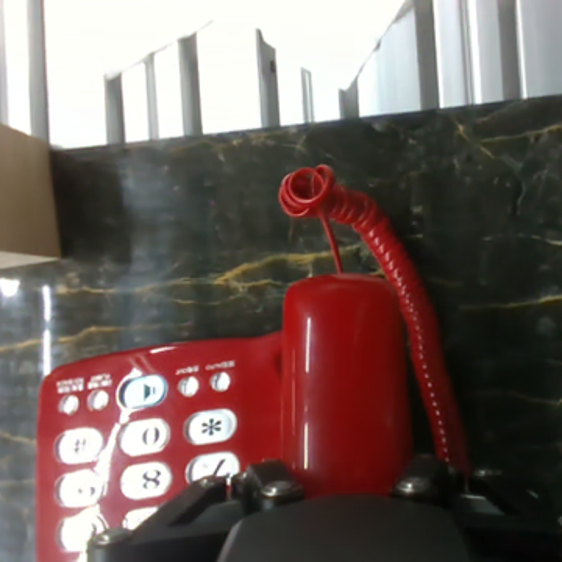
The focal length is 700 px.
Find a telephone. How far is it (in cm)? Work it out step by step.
Position in the image: (164, 414)
Edge pixels: (39, 396), (433, 312)
Size in the image = sqrt((433 - 39)^2 + (396 - 312)^2) = 403 px
Physical size ≈ 18.4 cm
Distance from the camera = focal length * physical size / size in the image = 700 * 18.4 / 403 = 32.0 cm
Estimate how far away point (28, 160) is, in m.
0.334
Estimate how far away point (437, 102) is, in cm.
34.0
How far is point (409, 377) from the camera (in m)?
0.333
